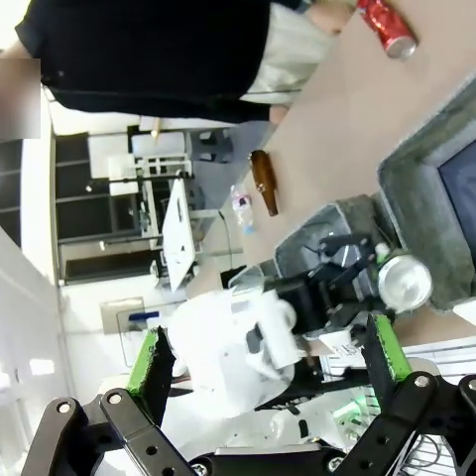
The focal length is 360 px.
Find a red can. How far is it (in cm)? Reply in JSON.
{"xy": [398, 40], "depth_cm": 44.8}
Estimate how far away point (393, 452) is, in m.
0.07
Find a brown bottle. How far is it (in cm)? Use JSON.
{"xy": [259, 158], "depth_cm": 98.8}
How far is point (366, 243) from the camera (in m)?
0.38
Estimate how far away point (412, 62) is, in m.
0.48
